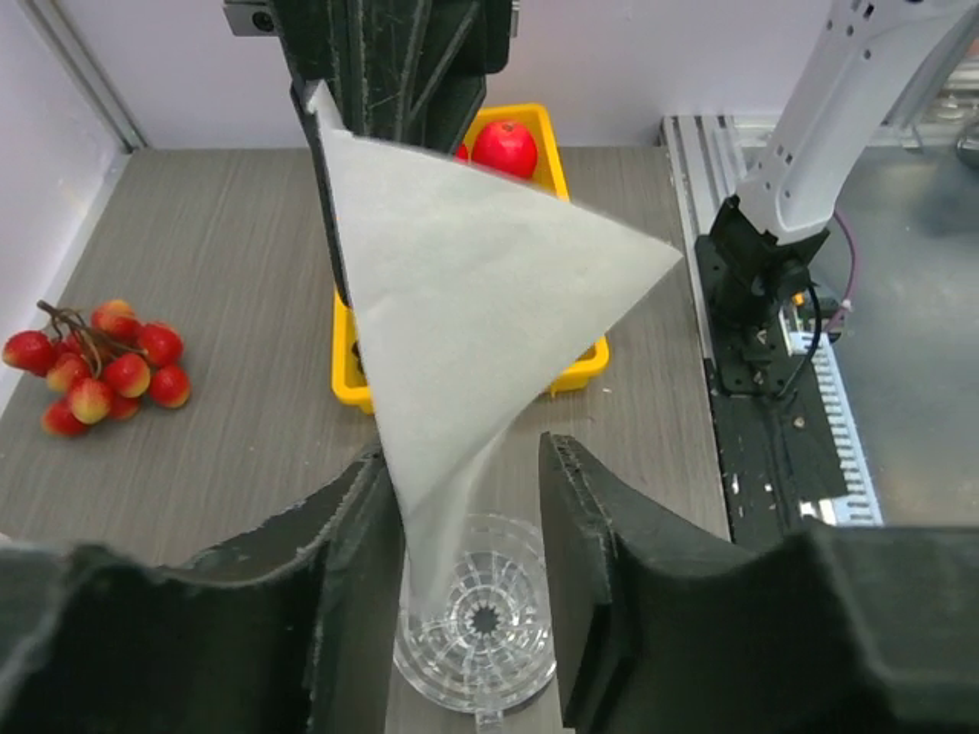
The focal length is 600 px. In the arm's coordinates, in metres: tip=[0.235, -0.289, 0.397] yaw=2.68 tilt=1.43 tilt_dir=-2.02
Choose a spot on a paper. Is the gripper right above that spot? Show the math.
Paper: at (484, 282)
Where the gripper would land: (477, 443)
Gap right in the picture ≈ 0.006 m
Gap up in the picture ≈ 0.008 m
Picture right, in the arm's axes = (cos(yaw), sin(yaw)) = (cos(2.68), sin(2.68)) = (-0.895, 0.445)
Picture up, in the arm's axes = (-sin(yaw), cos(yaw)) = (-0.445, -0.895)
Move = gap right · picture right + gap up · picture up = 0.006 · (-0.895, 0.445) + 0.008 · (-0.445, -0.895) = (-0.009, -0.004) m
New position = tip + move = (0.235, -0.289) + (-0.009, -0.004) = (0.226, -0.293) m
Distance to move = √((-0.009)² + (-0.004)²) = 0.010 m
Lined up (within 0.02 m)? 0.010 < 0.02, so yes
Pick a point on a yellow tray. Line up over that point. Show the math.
Yellow tray: at (352, 390)
Where the gripper would land: (477, 443)
Gap right in the picture ≈ -0.140 m
Gap up in the picture ≈ 0.198 m
Picture right, in the arm's axes = (cos(yaw), sin(yaw)) = (cos(2.68), sin(2.68)) = (-0.895, 0.445)
Picture up, in the arm's axes = (-sin(yaw), cos(yaw)) = (-0.445, -0.895)
Move = gap right · picture right + gap up · picture up = -0.140 · (-0.895, 0.445) + 0.198 · (-0.445, -0.895) = (0.037, -0.240) m
New position = tip + move = (0.235, -0.289) + (0.037, -0.240) = (0.272, -0.529) m
Distance to move = √(0.037² + (-0.240)²) = 0.243 m
Lined up to begin with (within 0.02 m)? 0.243 ≥ 0.02, so no
